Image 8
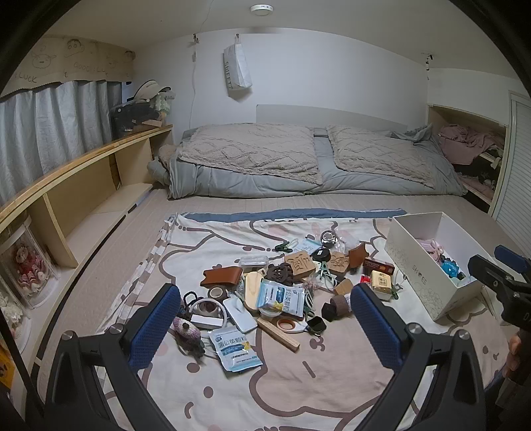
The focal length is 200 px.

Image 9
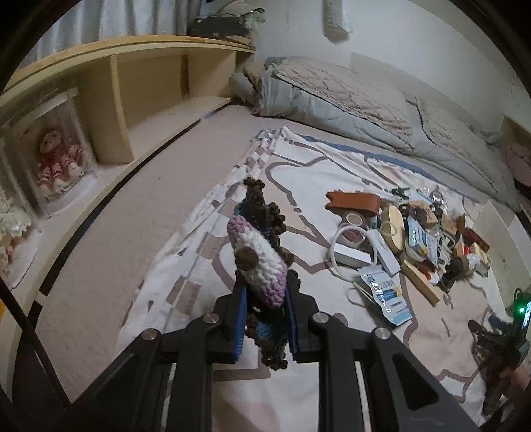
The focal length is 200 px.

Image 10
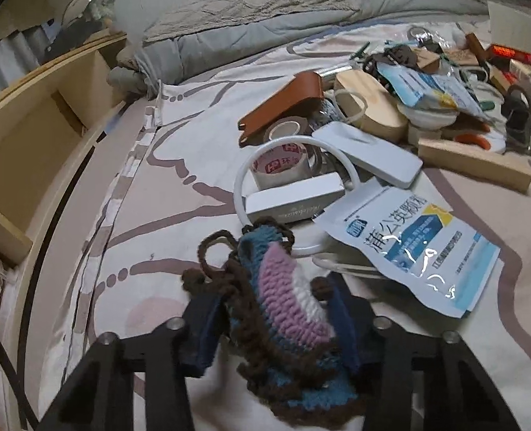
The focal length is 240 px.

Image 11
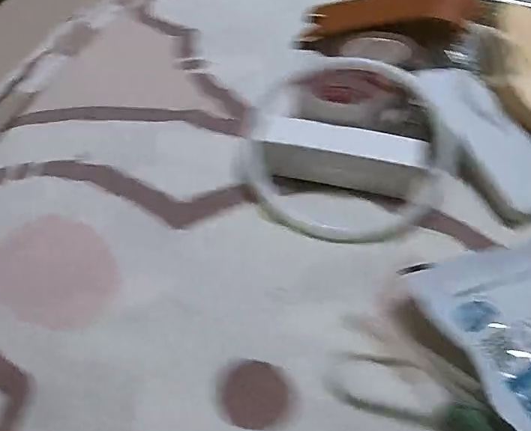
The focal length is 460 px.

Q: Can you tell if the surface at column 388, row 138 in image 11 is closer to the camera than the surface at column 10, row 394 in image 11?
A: no
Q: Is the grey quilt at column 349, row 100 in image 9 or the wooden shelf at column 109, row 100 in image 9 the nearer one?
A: Pretty sure it's the wooden shelf.
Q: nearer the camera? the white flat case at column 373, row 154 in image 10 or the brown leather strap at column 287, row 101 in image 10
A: Looks like the white flat case.
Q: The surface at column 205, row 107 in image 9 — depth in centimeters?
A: About 66.8 centimeters.
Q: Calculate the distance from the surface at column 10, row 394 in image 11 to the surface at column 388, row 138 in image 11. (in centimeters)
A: Straight line: 16.7 centimeters.
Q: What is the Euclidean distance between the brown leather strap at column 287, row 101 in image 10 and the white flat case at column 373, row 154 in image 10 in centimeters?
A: About 10.5 centimeters.
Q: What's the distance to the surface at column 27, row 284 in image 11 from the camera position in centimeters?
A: I'd estimate 15.8 centimeters.
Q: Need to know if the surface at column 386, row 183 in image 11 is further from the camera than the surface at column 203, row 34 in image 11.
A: no
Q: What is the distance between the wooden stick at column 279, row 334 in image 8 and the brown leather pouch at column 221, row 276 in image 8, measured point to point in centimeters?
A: 18.7 centimeters
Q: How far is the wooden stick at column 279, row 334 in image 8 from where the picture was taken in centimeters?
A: I'd say 33.9 centimeters.
